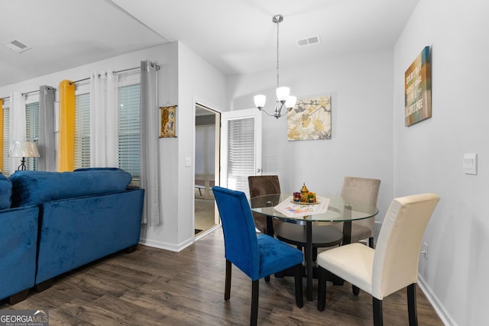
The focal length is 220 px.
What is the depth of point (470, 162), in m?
1.354
